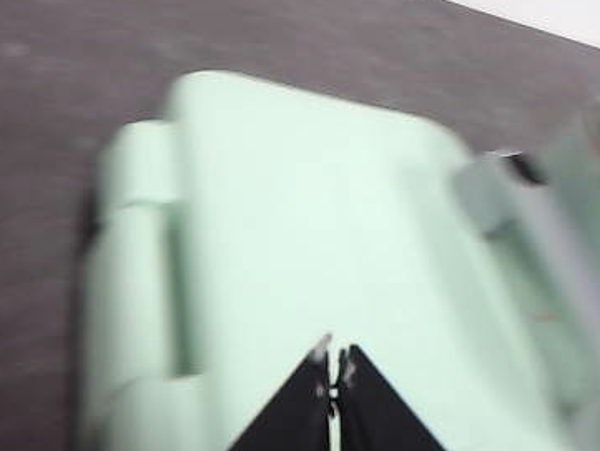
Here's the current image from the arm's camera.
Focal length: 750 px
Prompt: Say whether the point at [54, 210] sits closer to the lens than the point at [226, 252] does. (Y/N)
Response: N

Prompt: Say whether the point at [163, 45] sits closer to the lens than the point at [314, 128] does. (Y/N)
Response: N

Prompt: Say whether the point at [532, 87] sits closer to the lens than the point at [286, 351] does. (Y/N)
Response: N

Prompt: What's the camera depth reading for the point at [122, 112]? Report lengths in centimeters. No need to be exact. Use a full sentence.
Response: The distance between the lens and the point at [122, 112] is 45 cm.

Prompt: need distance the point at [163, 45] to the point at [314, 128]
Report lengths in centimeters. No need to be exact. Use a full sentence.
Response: As the crow flies, the point at [163, 45] to the point at [314, 128] is 20 cm.

